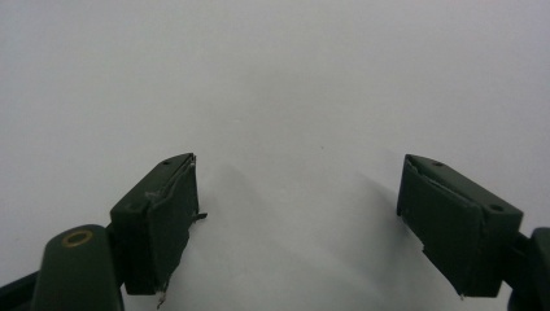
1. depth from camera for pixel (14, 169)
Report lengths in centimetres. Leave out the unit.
11.2
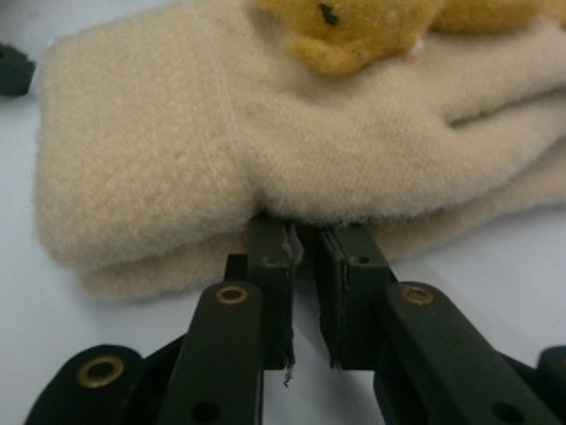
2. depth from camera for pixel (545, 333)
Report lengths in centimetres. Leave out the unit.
10.3
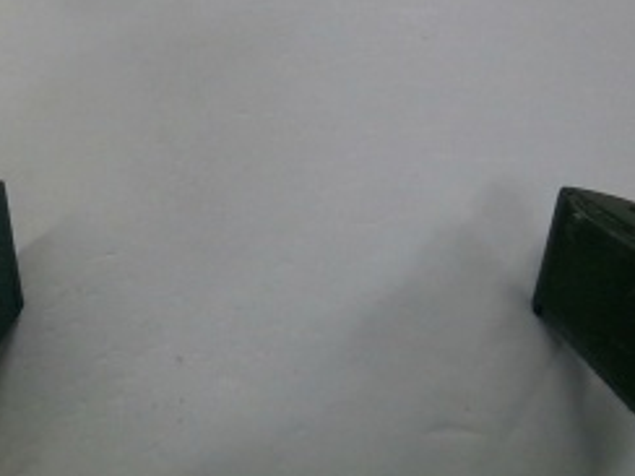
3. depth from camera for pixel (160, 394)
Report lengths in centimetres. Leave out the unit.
8.8
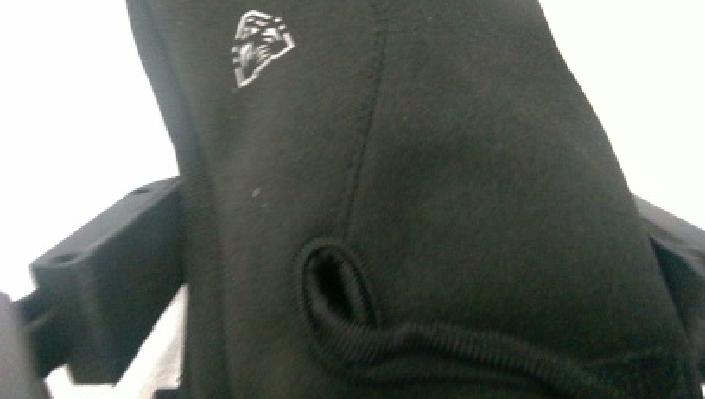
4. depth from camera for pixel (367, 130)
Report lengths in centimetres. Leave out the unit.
7.8
